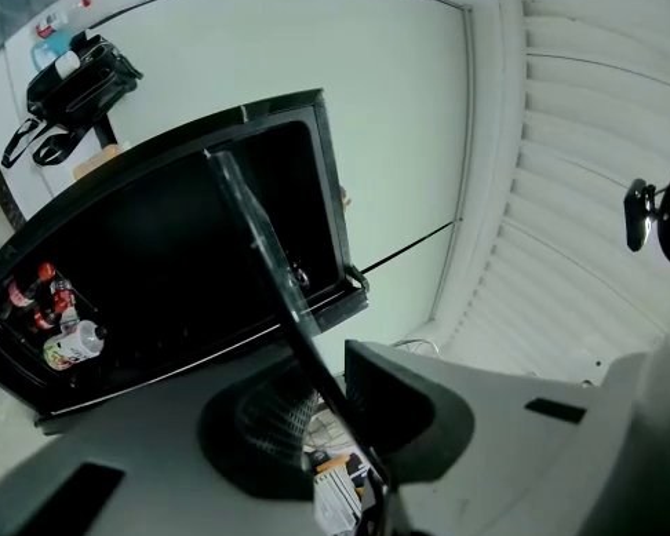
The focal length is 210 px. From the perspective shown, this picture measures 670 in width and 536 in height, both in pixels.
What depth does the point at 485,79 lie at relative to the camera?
0.936 meters

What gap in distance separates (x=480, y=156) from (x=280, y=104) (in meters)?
1.831

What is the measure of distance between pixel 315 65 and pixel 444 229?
1696 mm

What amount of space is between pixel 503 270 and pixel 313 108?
2560 mm

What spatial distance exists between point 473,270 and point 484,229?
1.887 feet

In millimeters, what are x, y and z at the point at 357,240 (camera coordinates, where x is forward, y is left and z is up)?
(1334, -149, 178)

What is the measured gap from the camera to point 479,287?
2.363m

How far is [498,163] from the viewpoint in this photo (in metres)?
1.307

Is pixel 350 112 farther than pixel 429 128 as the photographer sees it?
No

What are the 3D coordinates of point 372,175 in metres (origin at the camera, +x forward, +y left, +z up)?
(1.099, -0.220, 0.522)

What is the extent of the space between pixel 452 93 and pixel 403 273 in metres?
1.485

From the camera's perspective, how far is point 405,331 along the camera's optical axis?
2722 millimetres

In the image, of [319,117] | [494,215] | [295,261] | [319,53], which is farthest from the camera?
[494,215]

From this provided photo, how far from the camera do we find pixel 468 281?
2271 millimetres

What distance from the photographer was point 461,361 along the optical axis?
3.278 metres

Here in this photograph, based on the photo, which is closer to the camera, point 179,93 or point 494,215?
point 179,93

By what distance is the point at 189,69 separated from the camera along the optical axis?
43.9 cm

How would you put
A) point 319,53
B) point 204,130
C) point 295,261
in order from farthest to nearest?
point 319,53 > point 295,261 > point 204,130

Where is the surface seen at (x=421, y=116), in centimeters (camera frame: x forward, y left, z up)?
(101.2, -53.4, 90.0)

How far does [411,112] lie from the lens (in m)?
0.966

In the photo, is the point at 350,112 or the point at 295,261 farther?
the point at 350,112

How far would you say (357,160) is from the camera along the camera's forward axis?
39.30 inches

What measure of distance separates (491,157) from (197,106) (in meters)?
1.943
